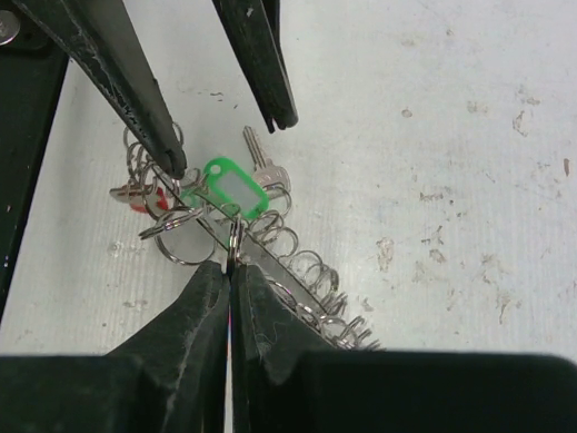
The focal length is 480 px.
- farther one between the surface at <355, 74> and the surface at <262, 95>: The surface at <355, 74>.
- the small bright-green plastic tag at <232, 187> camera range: 303 mm.
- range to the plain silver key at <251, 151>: 318 mm.
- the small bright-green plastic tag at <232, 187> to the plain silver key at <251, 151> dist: 31 mm.
